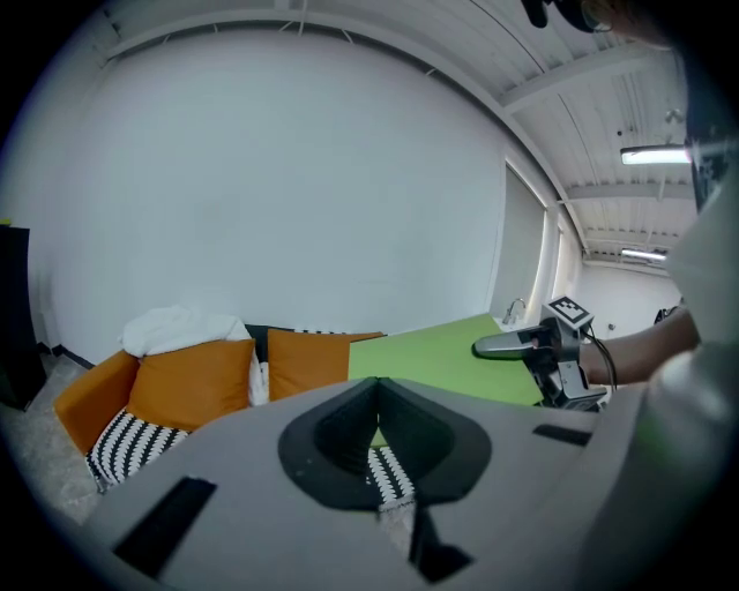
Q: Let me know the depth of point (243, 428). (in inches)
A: 1.9 inches.
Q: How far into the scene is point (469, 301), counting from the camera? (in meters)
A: 1.233 meters.
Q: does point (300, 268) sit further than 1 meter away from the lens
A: No.
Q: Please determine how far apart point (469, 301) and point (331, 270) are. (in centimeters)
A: 103.6 centimeters.
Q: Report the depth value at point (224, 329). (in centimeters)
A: 61.8 centimeters.
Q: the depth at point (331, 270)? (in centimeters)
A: 84.9 centimeters.
